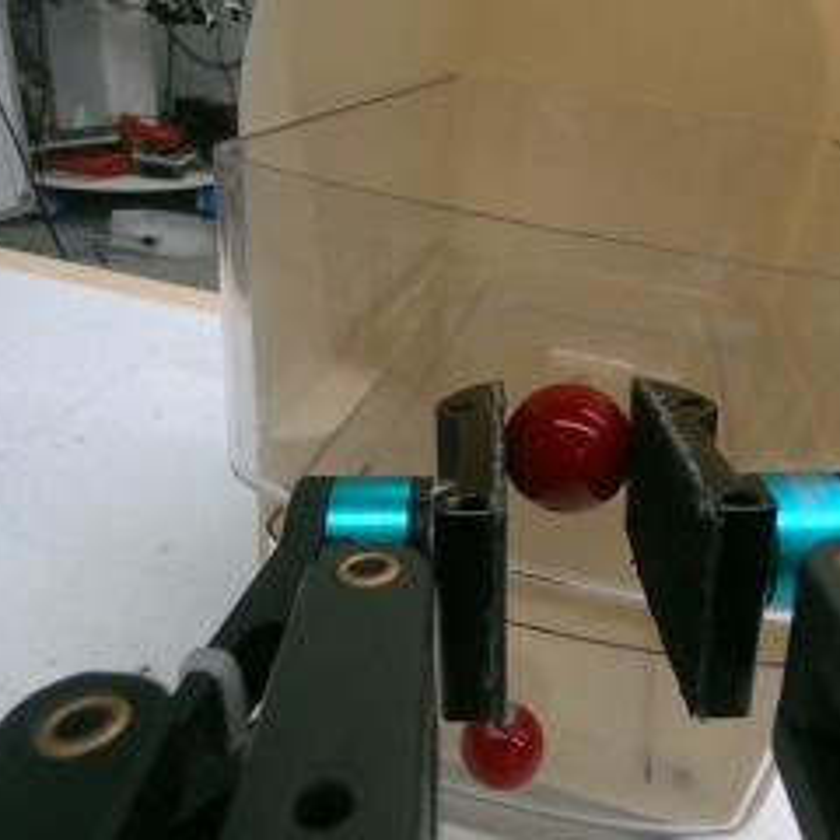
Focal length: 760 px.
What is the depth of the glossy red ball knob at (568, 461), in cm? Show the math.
True size ≈ 1.7 cm
Edge pixels: (568, 383), (568, 512)
Size in the image = 512 - 383 = 129 px
Distance from the camera = focal length × true size / size in the image = 760 × 1.7 / 129 = 10.0 cm
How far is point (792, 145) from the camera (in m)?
0.246
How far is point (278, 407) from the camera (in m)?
0.152
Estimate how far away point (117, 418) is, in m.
0.342
